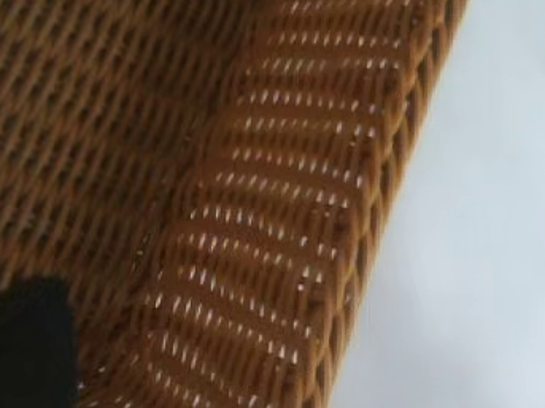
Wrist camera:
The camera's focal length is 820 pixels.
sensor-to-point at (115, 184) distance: 29 cm
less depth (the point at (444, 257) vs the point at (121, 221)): The point at (121, 221)
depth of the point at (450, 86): 38 cm
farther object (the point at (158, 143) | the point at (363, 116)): The point at (158, 143)
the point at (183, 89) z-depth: 30 cm
